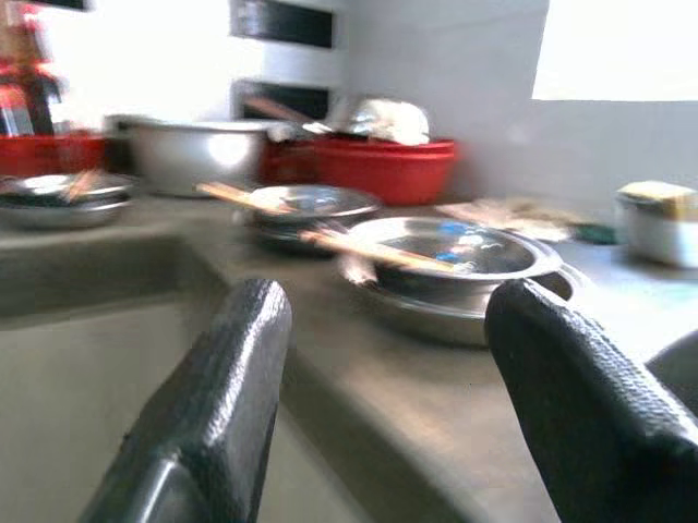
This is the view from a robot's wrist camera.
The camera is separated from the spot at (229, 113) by 106 cm.
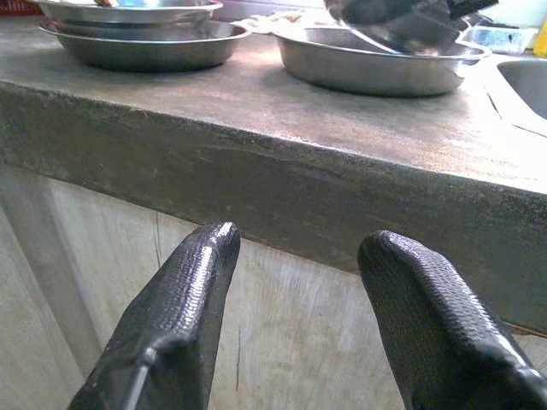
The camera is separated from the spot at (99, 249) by 36 cm.
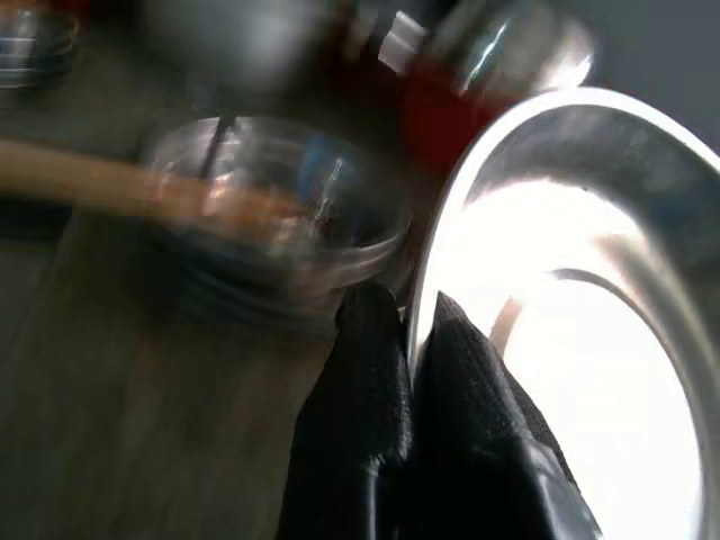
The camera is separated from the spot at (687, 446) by 16 cm.
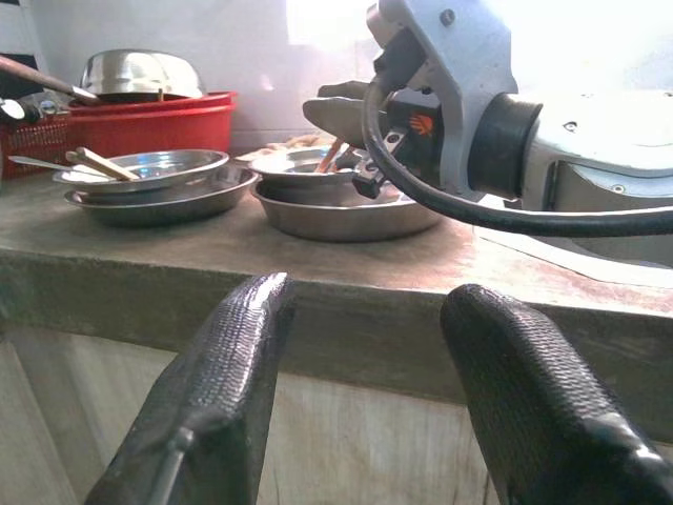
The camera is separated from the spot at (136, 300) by 33 cm.
